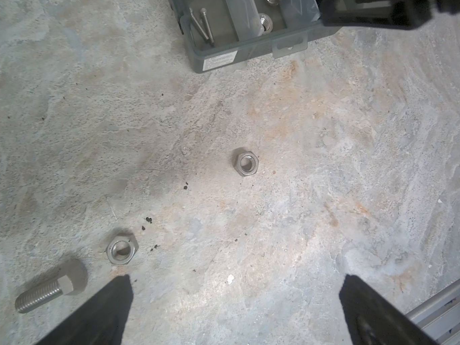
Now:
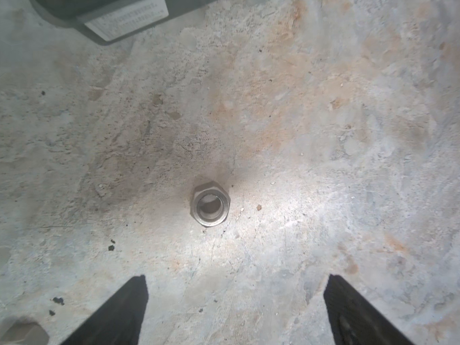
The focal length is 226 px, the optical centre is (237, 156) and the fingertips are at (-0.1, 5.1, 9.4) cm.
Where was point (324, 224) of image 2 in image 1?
[314, 188]
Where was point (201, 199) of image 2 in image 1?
[242, 158]
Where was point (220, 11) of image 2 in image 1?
[254, 63]
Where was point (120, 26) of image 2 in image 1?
[213, 63]
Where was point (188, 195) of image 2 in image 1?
[232, 159]
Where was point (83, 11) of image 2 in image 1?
[207, 54]
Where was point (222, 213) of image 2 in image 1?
[253, 171]
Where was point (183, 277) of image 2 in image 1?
[226, 213]
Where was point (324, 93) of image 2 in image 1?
[309, 109]
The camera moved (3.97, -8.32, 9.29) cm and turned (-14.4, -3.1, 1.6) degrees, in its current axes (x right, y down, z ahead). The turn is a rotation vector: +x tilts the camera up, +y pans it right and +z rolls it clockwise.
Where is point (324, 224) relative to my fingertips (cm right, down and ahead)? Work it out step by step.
Match in image 1: (314, 188)
Lens distortion: small
Corrected for the turn = (314, 188) rotated by (14.4, 3.1, -1.6) degrees = (328, 129)
Parallax in y = 129 - 224 = -95 px
Pixels from centre = 129 - 156 = -27 px
Depth = (focal length · move down - pixels from centre · move ahead) / parallax = (226 · (-8.32) - (-27) · 9.29) / (-95) = (-1880.32 - (-250.83)) / (-95) = -1629.49 / (-95) = 17.2 cm
Right of the camera ≈ 6.6 cm
Down from the camera ≈ 4.8 cm
From the fingertips = (right, down, depth) - fingertips = (6.6, 4.8, 17.2) - (-0.1, 5.1, 9.4) = (6.7, -0.3, 7.8) cm
If I closed now, would that point be between the fingertips? no
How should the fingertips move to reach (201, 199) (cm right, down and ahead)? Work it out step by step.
Match in image 1: (242, 158)
Lens distortion: small
Corrected for the turn = (242, 158) rotated by (14.4, 3.1, -1.6) degrees = (254, 100)
Parallax in y = 100 - 199 = -99 px
Pixels from centre = 100 - 156 = -56 px
Depth = (focal length · move down - pixels from centre · move ahead) / parallax = (226 · (-8.32) - (-56) · 9.29) / (-99) = (-1880.32 - (-520.24)) / (-99) = -1360.08 / (-99) = 13.7 cm
Right of the camera ≈ -2.2 cm
Down from the camera ≈ 2.4 cm
From the fingertips = (right, down, depth) - fingertips = (-2.2, 2.4, 13.7) - (-0.1, 5.1, 9.4) = (-2.1, -2.7, 4.3) cm
If I closed now, would that point be between the fingertips? no
